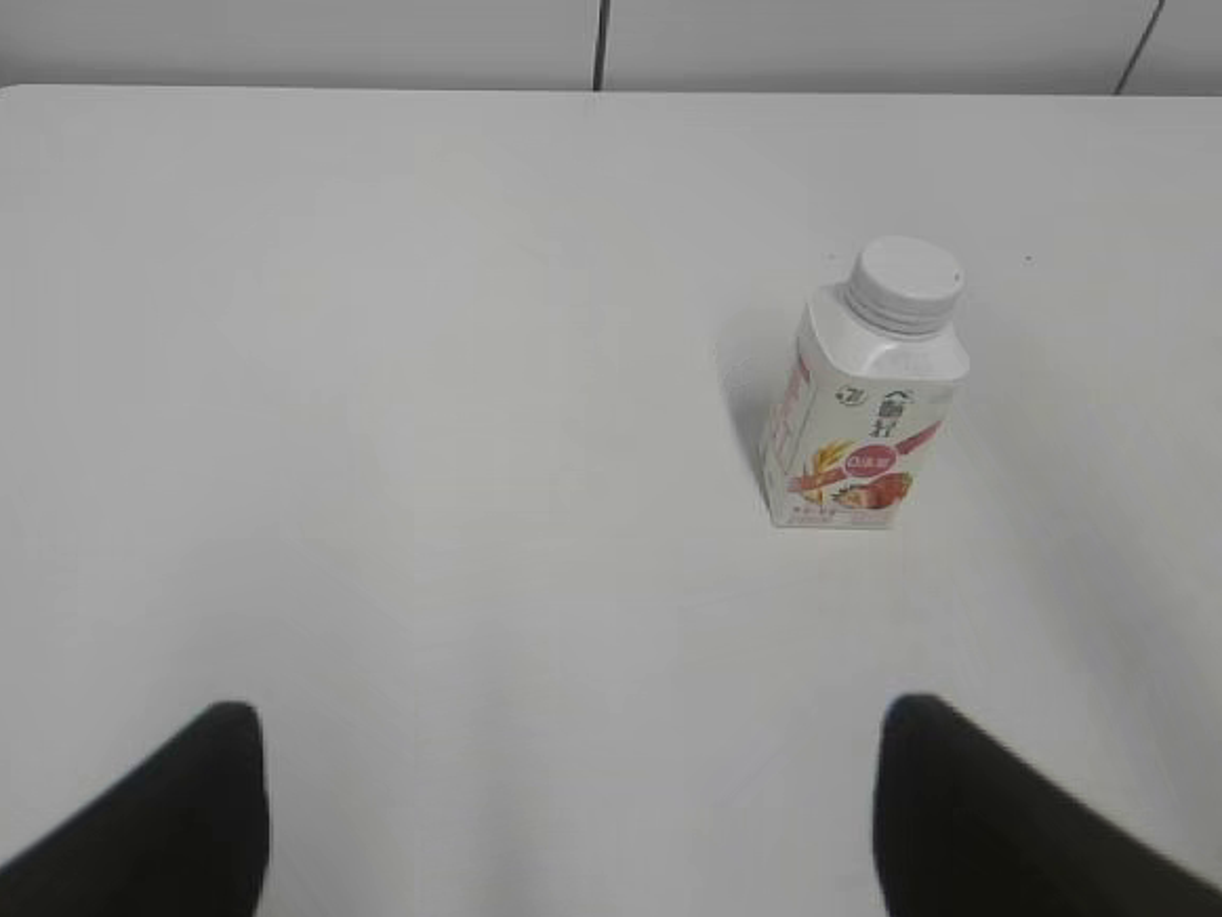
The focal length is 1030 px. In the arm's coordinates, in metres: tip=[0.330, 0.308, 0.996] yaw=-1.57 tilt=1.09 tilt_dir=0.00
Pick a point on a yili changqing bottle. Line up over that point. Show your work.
Yili changqing bottle: pixel (863, 411)
Where the gripper would land: below the picture
Error right in the picture ≈ 0.120 m
Error up in the picture ≈ 0.233 m
Picture right, in the arm's axes = (cos(yaw), sin(yaw)) = (cos(-1.57), sin(-1.57)) = (0.001, -1.000)
Picture up, in the arm's axes = (-sin(yaw), cos(yaw)) = (1.000, 0.001)
Move = error right × picture right + error up × picture up = 0.120 × (0.001, -1.000) + 0.233 × (1.000, 0.001) = (0.233, -0.120) m
Goal = tip + move = (0.330, 0.308) + (0.233, -0.120) = (0.563, 0.188) m
Length of the move = √(0.233² + (-0.120)²) = 0.262 m
Lined up to begin with (within 0.02 m)? 0.262 ≥ 0.02, so no
